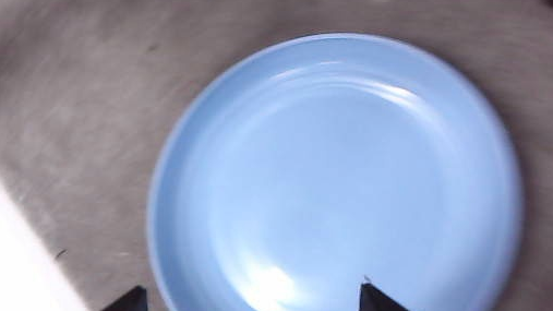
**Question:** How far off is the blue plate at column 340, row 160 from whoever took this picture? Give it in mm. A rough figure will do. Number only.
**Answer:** 285

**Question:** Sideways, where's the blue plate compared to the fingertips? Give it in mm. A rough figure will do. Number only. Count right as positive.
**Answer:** 52

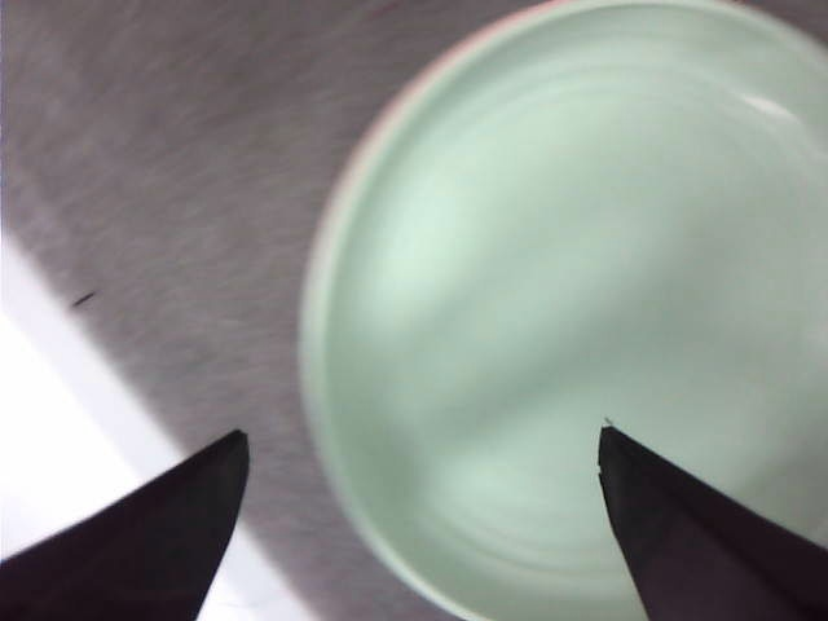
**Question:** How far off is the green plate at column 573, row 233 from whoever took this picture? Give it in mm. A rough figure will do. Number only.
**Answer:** 204

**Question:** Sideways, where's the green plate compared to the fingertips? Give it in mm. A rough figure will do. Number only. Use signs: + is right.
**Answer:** 51

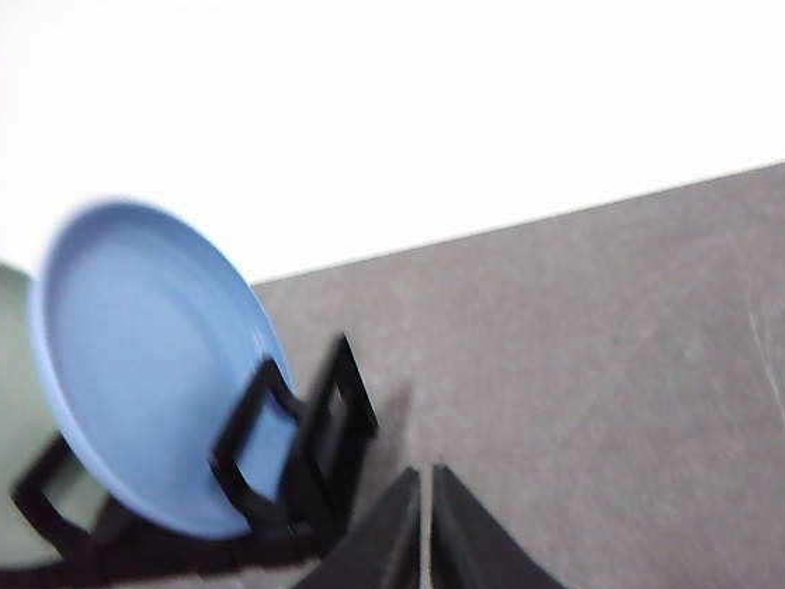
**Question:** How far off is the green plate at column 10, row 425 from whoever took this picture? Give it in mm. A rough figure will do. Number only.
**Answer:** 411

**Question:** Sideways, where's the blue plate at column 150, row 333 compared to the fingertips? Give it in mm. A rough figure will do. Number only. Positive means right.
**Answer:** -162

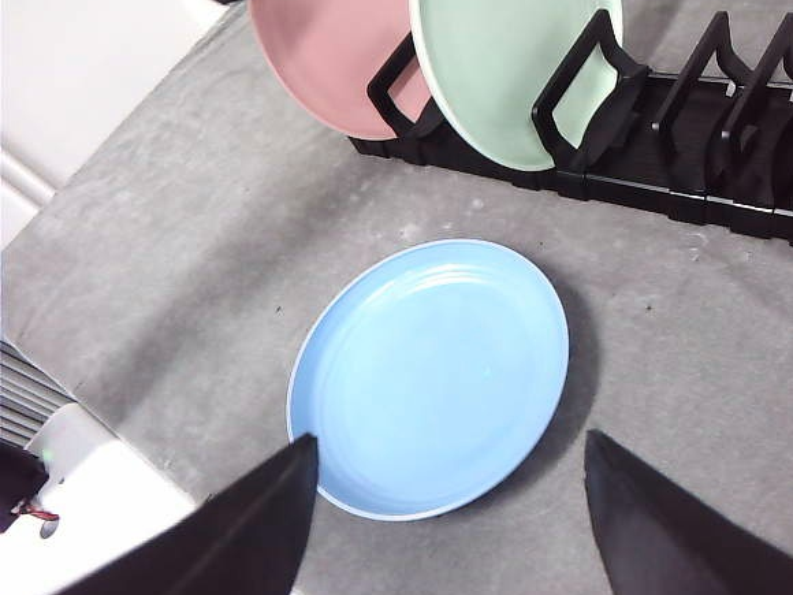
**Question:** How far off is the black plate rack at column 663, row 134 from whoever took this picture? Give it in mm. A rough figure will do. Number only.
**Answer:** 366

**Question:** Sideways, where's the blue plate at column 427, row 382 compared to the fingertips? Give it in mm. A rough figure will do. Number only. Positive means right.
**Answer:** -15

